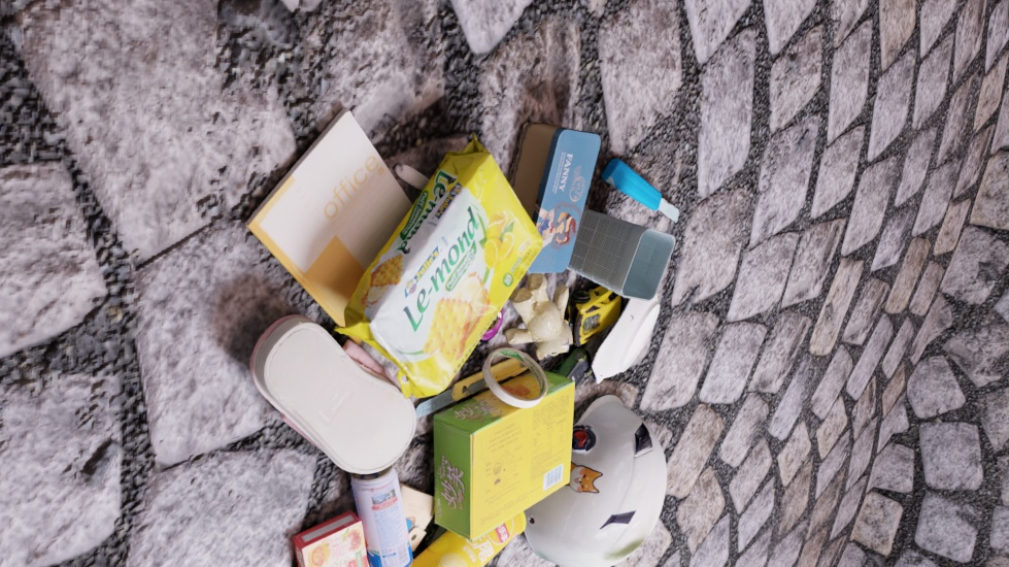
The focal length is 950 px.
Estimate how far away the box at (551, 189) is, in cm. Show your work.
Opposite edges: (562, 128), (534, 272)
Real span ≈ 17.1 cm
Apparent span = √((562 - 534)² + (272 - 128)²) = 147 px
Depth = focal length · real span / apparent span = 950 · 17.1 / 147 = 110.5 cm
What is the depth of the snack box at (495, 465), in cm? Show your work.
Opposite edges: (480, 393), (480, 537)
Real span ≈ 18.6 cm
Apparent span = 537 - 393 = 144 px
Depth = focal length · real span / apparent span = 950 · 18.6 / 144 = 122.7 cm
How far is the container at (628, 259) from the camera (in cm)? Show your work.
Opposite edges: (575, 241), (666, 270)
Real span ≈ 12.3 cm
Apparent span = √((666 - 575)² + (270 - 241)²) = 96 px
Depth = focal length · real span / apparent span = 950 · 12.3 / 96 = 121.7 cm
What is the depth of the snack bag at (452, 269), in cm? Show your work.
Opposite edges: (483, 145), (347, 336)
Real span ≈ 24.3 cm
Apparent span = √((483 - 347)² + (336 - 145)²) = 234 px
Depth = focal length · real span / apparent span = 950 · 24.3 / 234 = 98.7 cm
